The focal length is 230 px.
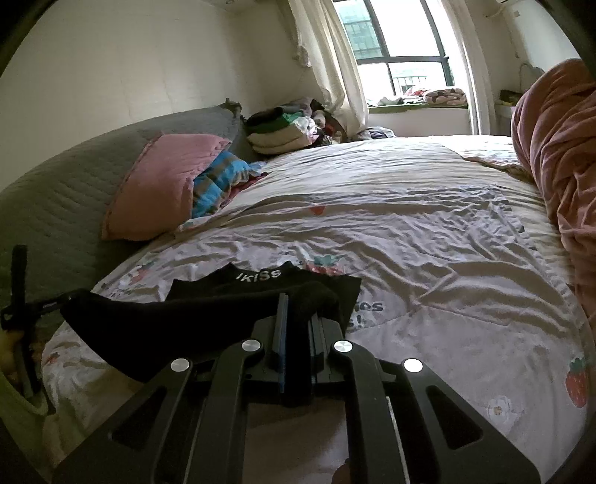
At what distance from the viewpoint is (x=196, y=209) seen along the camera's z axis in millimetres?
774

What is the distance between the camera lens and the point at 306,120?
1.70 m

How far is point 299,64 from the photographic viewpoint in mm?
2054

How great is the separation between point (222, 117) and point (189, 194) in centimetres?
115.7

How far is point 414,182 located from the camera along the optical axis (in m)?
0.66

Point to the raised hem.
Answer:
(168,324)

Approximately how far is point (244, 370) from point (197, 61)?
2.42 m

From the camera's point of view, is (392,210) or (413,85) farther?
(413,85)

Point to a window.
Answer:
[402,45]

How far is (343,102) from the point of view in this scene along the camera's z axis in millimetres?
2114

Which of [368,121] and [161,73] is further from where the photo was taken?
[368,121]

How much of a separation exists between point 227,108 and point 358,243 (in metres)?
1.85

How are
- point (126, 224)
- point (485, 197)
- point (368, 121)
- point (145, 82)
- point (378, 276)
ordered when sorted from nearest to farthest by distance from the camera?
point (378, 276)
point (485, 197)
point (126, 224)
point (145, 82)
point (368, 121)

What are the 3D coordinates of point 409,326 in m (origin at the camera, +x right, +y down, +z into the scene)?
(0.152, 0.110, 0.267)

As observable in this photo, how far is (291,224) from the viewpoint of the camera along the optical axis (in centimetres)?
59.5

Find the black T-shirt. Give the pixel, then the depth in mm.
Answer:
[268,283], 421 mm

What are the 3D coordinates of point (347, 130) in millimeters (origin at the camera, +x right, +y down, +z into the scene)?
(570, -1265, 2255)

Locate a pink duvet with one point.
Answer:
(559,156)

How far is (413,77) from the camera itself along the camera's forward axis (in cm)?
227.0

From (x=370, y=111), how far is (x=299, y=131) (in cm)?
123.5

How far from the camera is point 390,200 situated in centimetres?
55.0
